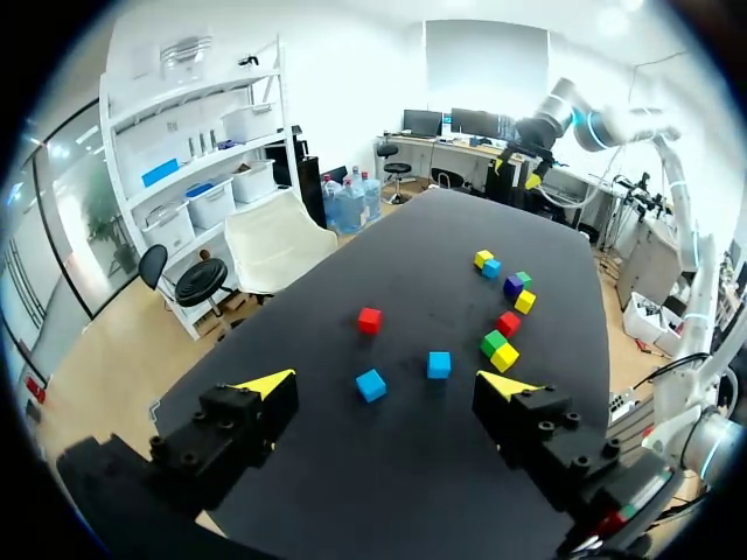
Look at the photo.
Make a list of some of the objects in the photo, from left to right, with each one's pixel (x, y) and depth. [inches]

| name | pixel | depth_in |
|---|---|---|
| white storage bin | [209, 208] | 42.5 |
| white storage bin | [249, 123] | 41.4 |
| white storage bin | [252, 184] | 51.6 |
| white chair | [273, 243] | 50.0 |
| blue cube | [370, 384] | 12.3 |
| red cube | [370, 320] | 15.7 |
| large water bottle | [371, 187] | 85.1 |
| black stool | [385, 151] | 99.8 |
| computer monitor | [424, 123] | 107.8 |
| blue cube | [439, 363] | 13.1 |
| blue cube | [490, 270] | 20.0 |
| green cube | [494, 341] | 14.1 |
| yellow cube | [505, 355] | 13.2 |
| red cube | [508, 323] | 15.0 |
| yellow cube | [525, 300] | 16.6 |

